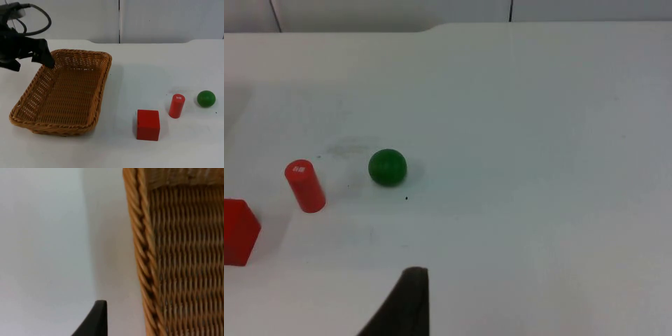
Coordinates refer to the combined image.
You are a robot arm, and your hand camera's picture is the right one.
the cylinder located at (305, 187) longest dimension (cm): 6.2
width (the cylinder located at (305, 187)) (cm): 2.7
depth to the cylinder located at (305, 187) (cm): 44.1
